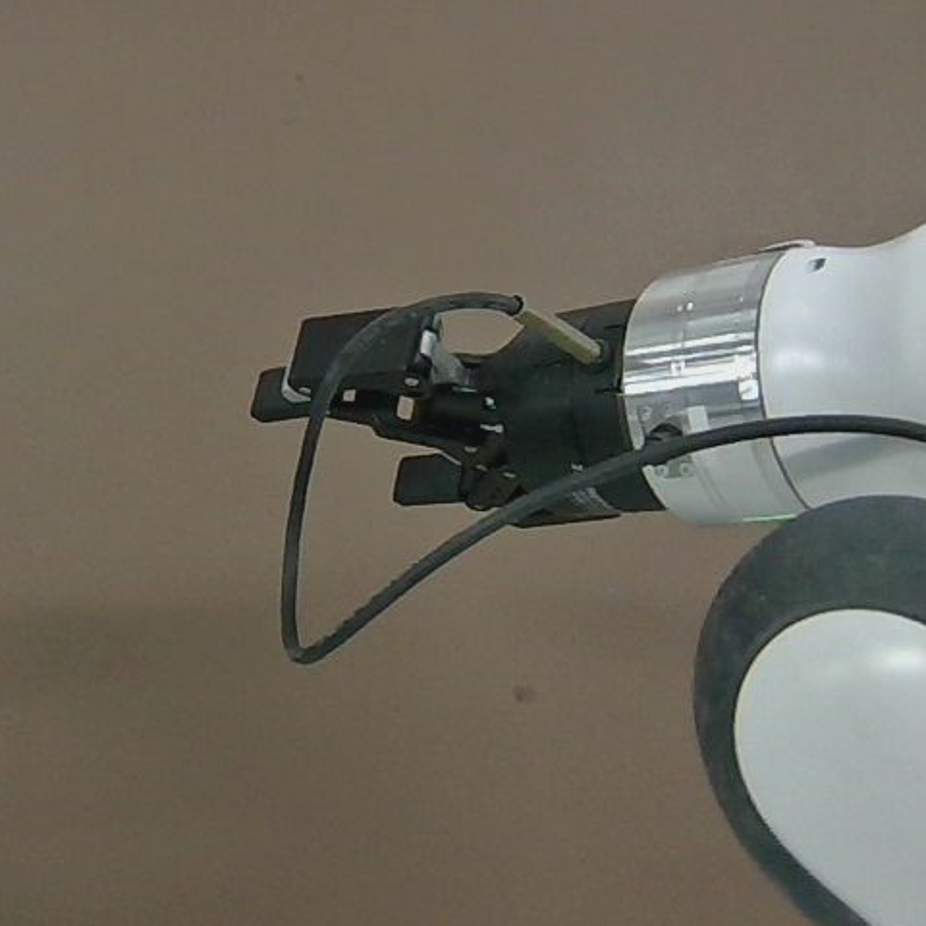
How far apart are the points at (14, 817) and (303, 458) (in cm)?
29.0
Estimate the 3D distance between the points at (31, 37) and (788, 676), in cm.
73.3
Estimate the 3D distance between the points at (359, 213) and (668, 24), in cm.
25.6
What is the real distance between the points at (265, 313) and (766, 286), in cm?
50.0
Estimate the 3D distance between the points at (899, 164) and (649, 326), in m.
0.561
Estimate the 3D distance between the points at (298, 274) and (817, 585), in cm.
60.6
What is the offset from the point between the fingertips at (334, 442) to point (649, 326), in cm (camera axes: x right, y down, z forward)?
9.8, -5.1, -14.6
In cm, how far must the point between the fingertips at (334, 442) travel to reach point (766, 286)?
21.8
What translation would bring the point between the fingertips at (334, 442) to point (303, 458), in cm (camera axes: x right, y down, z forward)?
-1.2, 3.6, 28.8
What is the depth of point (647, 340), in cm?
42.9
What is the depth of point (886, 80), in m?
0.909
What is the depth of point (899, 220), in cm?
89.4
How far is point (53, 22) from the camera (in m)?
0.916
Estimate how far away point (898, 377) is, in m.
0.370
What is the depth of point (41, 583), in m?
0.854
